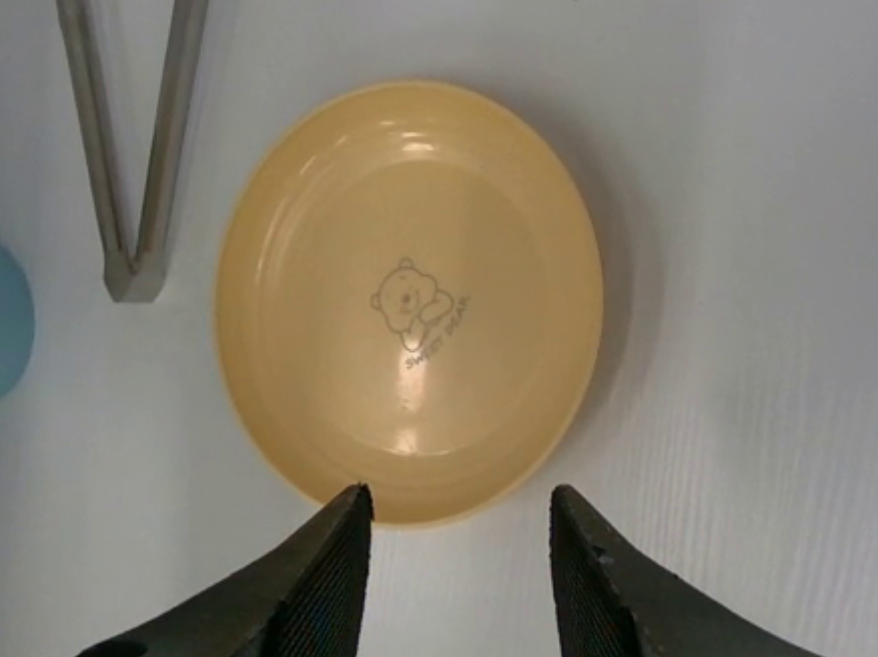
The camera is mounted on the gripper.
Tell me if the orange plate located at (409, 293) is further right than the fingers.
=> No
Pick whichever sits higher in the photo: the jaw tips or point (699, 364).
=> Point (699, 364)
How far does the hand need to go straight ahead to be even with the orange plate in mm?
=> Approximately 191 millimeters
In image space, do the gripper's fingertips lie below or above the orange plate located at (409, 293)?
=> Below
